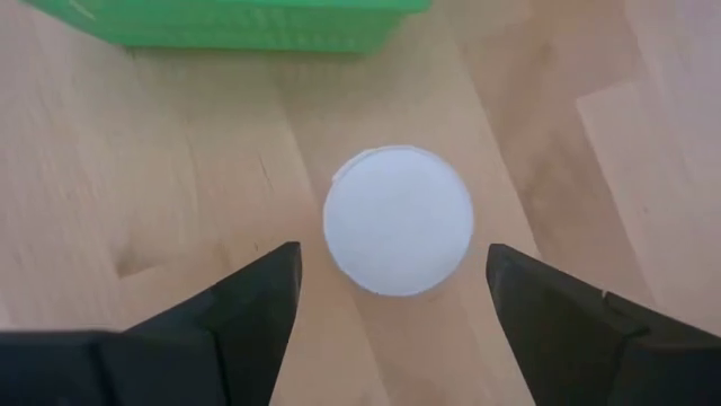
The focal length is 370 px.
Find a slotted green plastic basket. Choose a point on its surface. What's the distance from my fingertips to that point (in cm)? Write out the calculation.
Where the fingertips would meet: at (393, 265), depth ~ 10.9 cm
Slotted green plastic basket: at (339, 26), depth ~ 14.1 cm
Ahead = object depth - fingertip depth = 14.1 - 10.9 = 3.2 cm
Right of the fingertips ~ -1.8 cm
Down from the fingertips ~ -8.7 cm
Straight-line distance = sqrt(ahead**2 + right**2 + down**2) = sqrt(3.2**2 + (-1.8)**2 + (-8.7)**2) = 9.4 cm
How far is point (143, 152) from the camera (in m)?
0.164
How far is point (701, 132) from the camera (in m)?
0.192
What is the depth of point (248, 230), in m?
0.165
